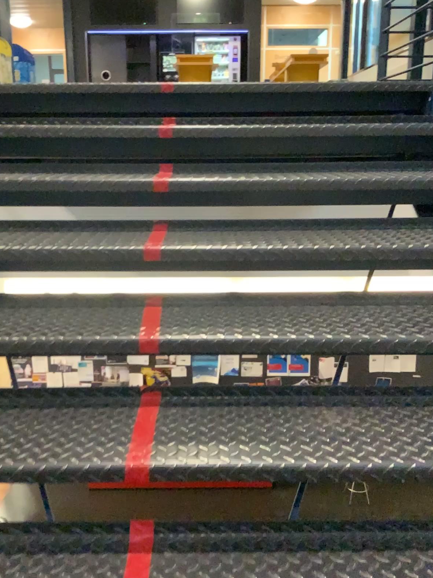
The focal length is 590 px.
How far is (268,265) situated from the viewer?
174 centimetres

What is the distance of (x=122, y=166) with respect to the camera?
86.0 inches

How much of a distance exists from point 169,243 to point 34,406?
23.6 inches

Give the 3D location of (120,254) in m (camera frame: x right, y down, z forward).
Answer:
(-0.28, -0.10, 1.72)

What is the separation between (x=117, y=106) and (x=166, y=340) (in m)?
1.41

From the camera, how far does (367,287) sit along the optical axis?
175 centimetres

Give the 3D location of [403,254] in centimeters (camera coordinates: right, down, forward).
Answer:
(54, -10, 170)

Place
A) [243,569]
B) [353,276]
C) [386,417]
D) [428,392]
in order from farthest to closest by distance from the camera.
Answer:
1. [353,276]
2. [428,392]
3. [386,417]
4. [243,569]

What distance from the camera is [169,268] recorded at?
1788 mm

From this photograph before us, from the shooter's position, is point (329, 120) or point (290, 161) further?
point (329, 120)

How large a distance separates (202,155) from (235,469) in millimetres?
1364

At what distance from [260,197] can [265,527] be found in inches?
45.7

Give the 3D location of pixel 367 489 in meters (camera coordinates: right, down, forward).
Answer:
(0.31, 0.41, 1.21)

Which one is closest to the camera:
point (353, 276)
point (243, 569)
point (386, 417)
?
point (243, 569)

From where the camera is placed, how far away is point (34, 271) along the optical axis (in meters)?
1.75

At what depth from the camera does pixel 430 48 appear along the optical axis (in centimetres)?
266

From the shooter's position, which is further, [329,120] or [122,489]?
[329,120]

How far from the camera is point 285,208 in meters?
2.01

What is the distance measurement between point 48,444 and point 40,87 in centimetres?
177

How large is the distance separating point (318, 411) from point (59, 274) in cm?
87

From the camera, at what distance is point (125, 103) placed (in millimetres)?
2486

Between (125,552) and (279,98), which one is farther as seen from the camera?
(279,98)

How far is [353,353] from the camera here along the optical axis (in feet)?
4.76
